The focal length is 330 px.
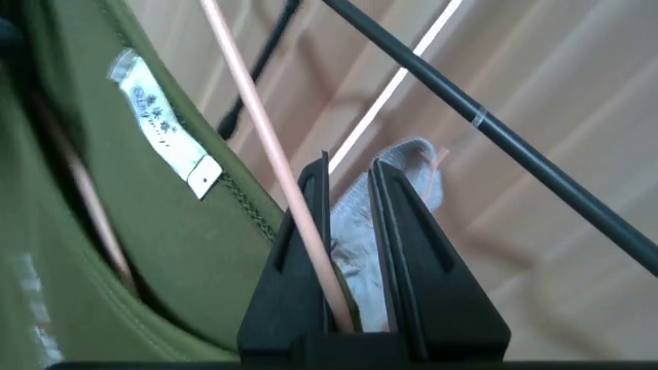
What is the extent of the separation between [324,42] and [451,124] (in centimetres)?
27.7

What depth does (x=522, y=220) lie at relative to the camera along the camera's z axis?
1.916 ft

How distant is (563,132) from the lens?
20.29 inches

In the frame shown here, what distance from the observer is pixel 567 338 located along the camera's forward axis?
605 millimetres

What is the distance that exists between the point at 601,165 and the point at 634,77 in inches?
5.10

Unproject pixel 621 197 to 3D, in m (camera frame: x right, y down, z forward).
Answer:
(0.452, 0.016, 0.508)

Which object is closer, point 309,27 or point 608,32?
point 608,32

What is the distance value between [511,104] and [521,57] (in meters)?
0.072

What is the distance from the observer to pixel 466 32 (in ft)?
1.758

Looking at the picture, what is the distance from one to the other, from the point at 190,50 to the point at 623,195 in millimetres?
903

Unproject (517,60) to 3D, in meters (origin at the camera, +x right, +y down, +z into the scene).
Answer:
(0.299, -0.199, 0.519)

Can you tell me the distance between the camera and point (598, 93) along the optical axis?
1.578 ft

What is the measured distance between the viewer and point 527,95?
0.526 meters

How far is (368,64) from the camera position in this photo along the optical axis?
0.593m

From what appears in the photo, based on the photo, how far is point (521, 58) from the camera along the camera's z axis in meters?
0.516

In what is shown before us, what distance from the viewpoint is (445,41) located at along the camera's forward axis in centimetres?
55.6

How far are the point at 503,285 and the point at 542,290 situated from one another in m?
0.064

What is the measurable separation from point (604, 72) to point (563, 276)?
0.339m

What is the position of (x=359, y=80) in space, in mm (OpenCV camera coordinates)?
(60, -193, 606)
